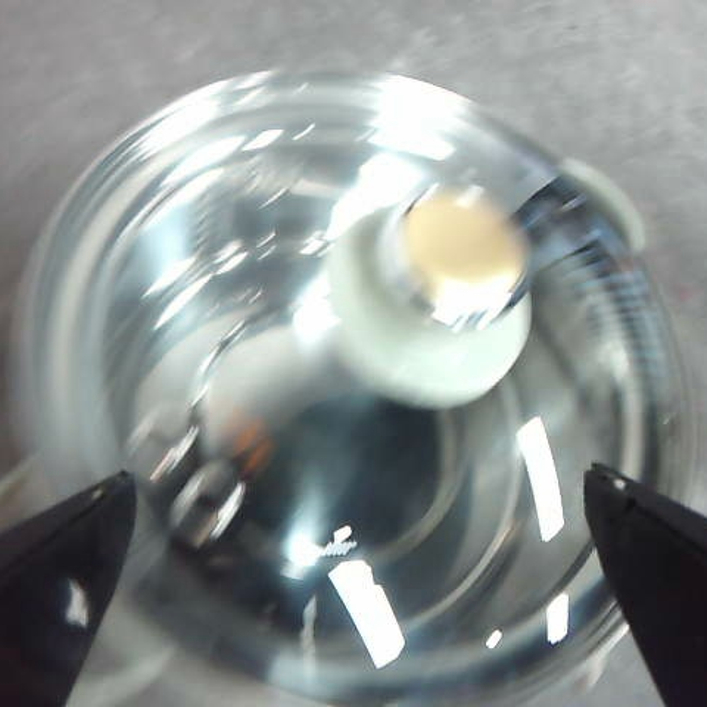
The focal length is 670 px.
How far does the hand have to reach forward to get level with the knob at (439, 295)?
6.6 centimeters
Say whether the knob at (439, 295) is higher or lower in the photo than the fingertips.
higher
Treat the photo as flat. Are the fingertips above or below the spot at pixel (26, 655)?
above
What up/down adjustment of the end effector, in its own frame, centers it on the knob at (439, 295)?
2.2 centimeters up
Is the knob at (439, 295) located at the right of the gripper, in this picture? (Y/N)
Y
